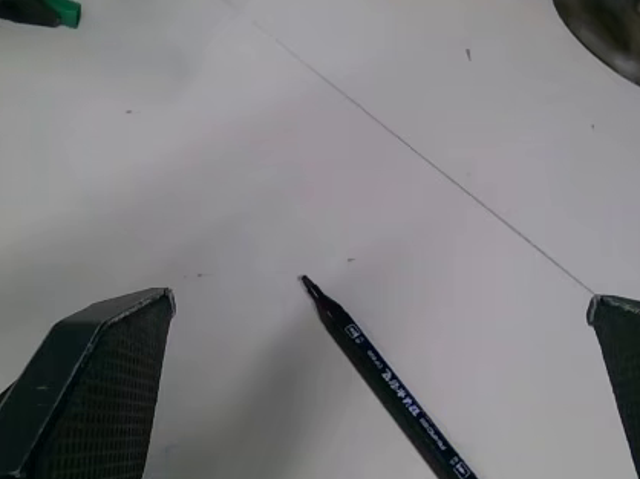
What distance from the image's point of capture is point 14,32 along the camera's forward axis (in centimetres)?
27.7

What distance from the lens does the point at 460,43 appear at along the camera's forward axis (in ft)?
1.404

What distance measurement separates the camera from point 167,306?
0.329ft

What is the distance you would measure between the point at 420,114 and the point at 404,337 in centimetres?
15.7

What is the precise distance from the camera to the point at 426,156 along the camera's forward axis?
340 millimetres

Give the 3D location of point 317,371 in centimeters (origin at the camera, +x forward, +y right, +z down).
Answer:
(23.3, -0.1, 5.1)

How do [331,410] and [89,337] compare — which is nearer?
[89,337]

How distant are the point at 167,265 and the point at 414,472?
12.4 centimetres

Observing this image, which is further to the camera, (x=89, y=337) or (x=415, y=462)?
(x=415, y=462)

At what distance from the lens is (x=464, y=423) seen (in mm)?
240

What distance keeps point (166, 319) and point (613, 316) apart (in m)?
0.072

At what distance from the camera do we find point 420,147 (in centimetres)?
34.3

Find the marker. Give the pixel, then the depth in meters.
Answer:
(400,410), 0.226 meters

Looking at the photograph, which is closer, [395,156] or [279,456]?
[279,456]

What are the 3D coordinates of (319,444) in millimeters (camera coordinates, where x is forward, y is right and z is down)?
(215, 0, 75)

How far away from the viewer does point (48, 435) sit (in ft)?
0.194

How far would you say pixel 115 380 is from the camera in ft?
0.246

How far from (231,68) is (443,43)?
0.166 meters
